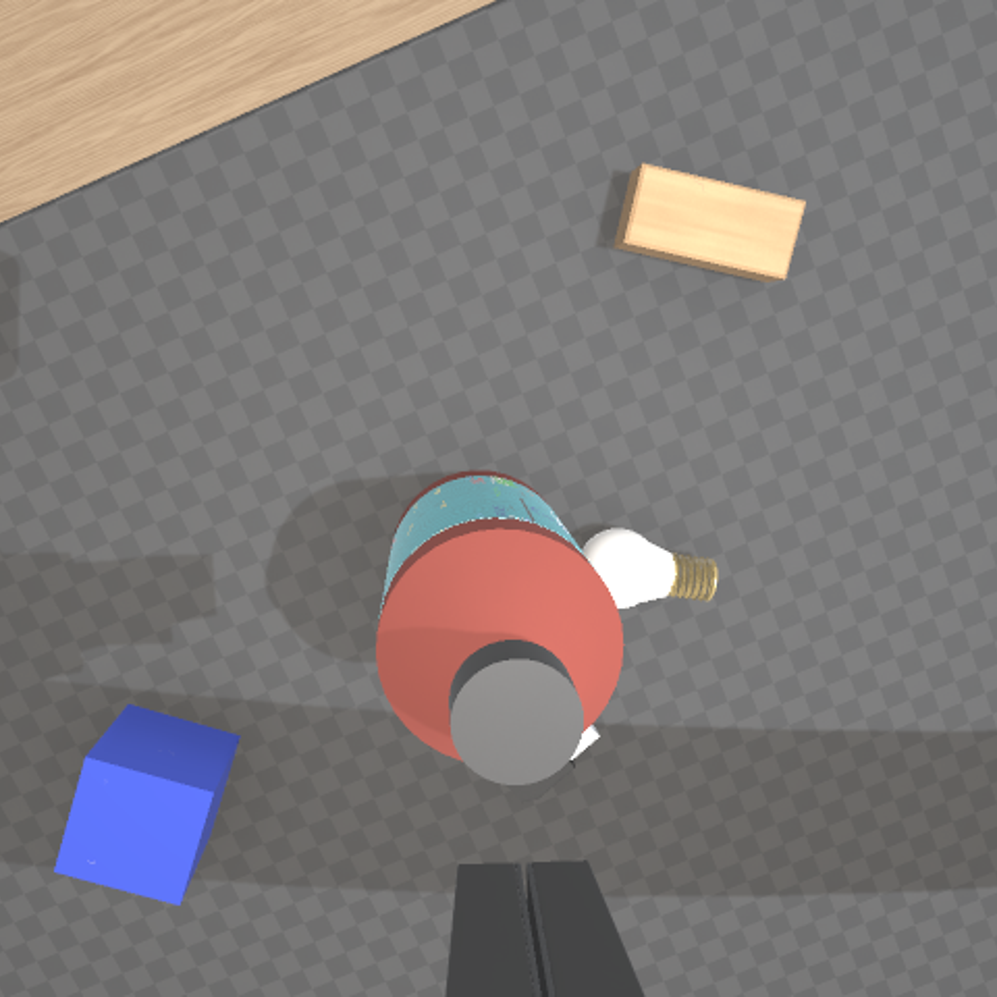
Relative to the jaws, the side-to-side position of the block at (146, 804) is 11.6 cm to the left.
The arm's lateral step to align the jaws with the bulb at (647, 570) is 6.4 cm to the right.
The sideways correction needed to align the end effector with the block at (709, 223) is 8.3 cm to the right.
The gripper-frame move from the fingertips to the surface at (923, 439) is 17.8 cm to the right, 4.1 cm up and 23.4 cm forward.
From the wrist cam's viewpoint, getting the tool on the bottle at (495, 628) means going up.
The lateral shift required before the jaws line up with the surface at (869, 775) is 16.8 cm to the right.
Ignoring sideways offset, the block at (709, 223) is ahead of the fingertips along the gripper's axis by 21.2 cm.
